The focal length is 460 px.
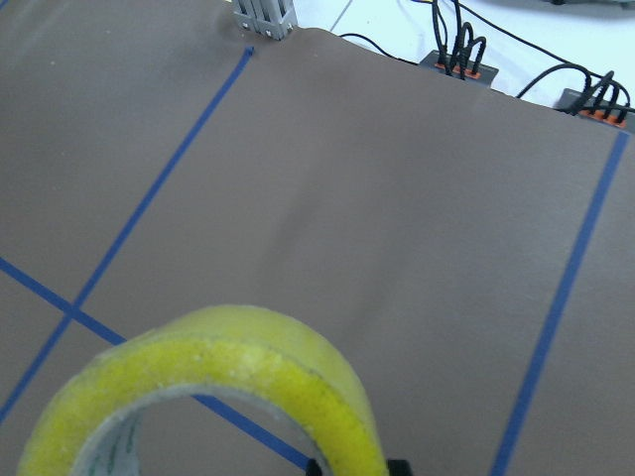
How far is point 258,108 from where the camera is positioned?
0.529 metres

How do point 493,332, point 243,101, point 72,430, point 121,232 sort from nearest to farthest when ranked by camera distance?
point 72,430 → point 493,332 → point 121,232 → point 243,101

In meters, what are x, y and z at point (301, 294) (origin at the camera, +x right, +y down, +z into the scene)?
(-0.015, 0.053, 0.422)

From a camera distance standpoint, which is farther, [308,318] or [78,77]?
[78,77]

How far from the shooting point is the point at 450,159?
18.01 inches

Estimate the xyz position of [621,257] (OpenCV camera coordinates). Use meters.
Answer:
(0.259, 0.018, 0.388)

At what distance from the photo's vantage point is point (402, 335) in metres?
0.391

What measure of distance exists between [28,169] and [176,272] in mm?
258

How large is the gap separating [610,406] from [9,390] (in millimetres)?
518

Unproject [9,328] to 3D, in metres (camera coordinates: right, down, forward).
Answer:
(-0.310, 0.093, 0.458)

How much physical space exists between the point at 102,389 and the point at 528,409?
0.318 metres

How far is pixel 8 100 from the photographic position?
0.611m

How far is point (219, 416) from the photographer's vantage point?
1.269 ft

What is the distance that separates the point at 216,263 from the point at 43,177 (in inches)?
10.28

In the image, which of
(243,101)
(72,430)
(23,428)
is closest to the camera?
(72,430)

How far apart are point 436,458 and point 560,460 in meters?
0.088

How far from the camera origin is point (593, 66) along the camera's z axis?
0.572 metres

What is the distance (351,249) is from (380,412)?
0.146 metres

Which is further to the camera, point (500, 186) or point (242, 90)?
point (242, 90)

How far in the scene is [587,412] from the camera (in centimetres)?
34.3

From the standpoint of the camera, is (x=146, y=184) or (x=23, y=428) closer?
(x=23, y=428)

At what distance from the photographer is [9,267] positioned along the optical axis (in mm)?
490

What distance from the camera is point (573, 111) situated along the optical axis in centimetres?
51.7
